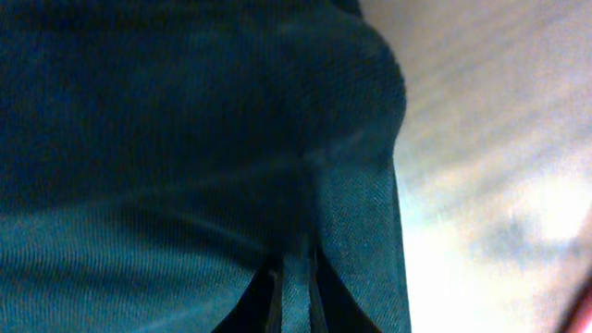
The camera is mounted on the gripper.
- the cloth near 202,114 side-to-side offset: Left: 0.02 m
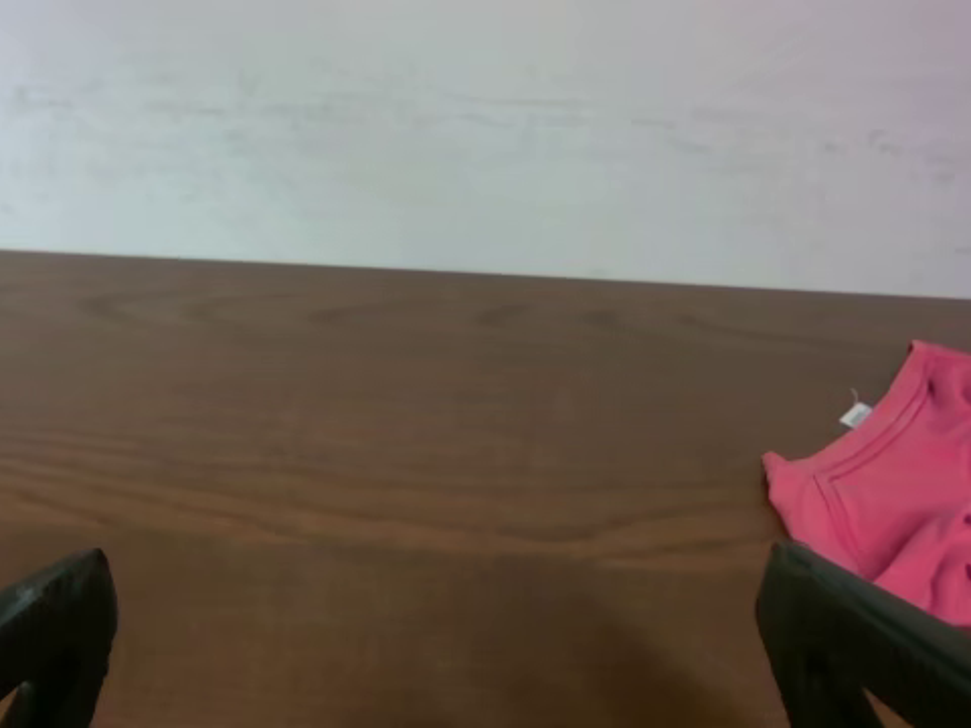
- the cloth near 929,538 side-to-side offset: Right: 0.22 m
